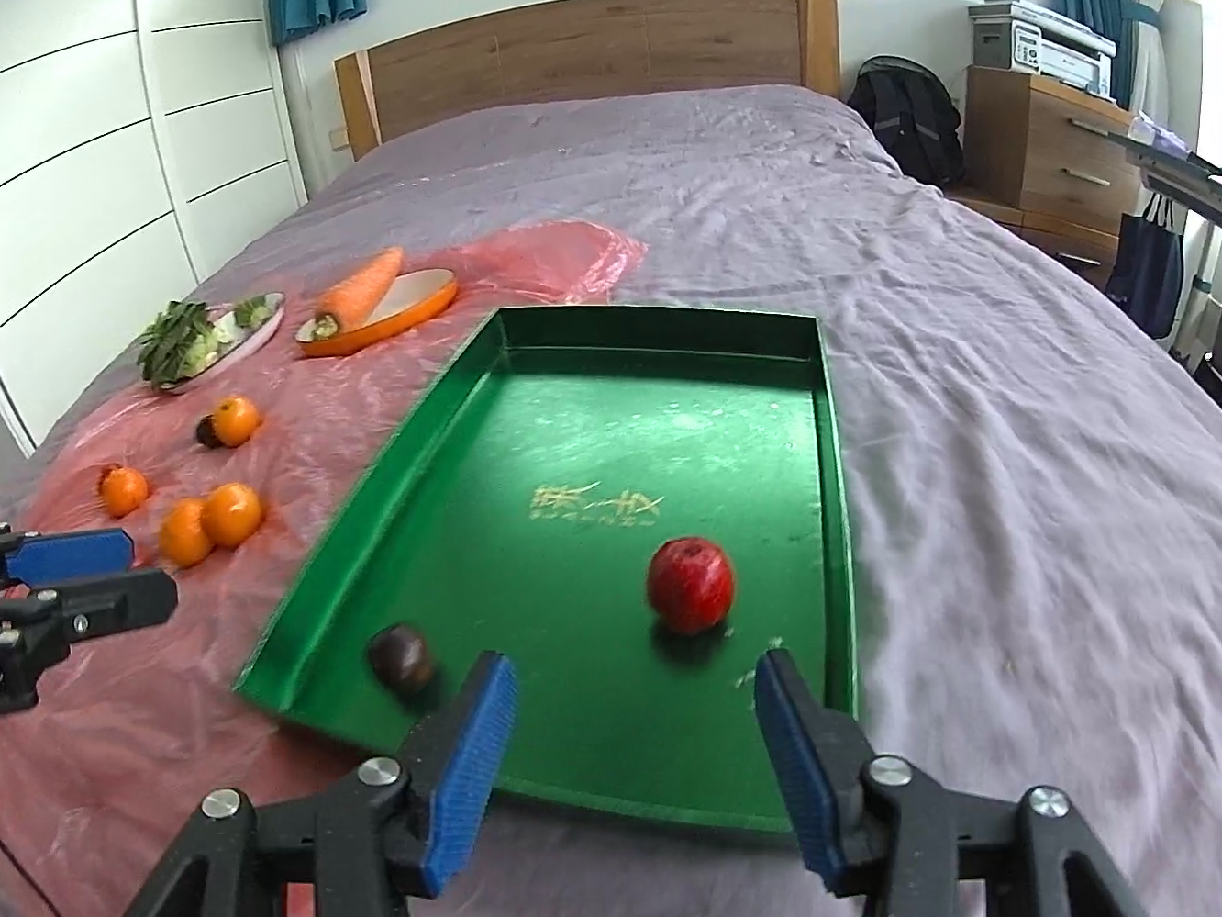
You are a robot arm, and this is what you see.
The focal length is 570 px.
In Hebrew reading order, which of the shiny red apple or the small orange at (235, 510) would be read last?
[1] the small orange
[2] the shiny red apple
1
If the small orange at (235, 510) were pushed sideways toward the image's middle, would it go right or left?
[1] left
[2] right
2
